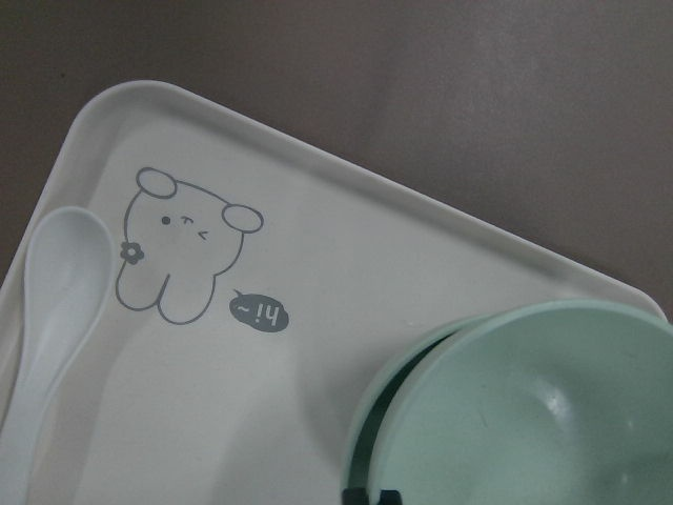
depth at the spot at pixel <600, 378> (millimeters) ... 193
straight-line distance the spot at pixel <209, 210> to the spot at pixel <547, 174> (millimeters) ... 169
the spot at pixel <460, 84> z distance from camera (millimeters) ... 242
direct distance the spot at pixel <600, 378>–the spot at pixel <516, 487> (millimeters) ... 57
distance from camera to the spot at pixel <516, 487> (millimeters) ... 202
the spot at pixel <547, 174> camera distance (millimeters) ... 249
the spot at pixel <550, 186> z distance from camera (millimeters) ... 250
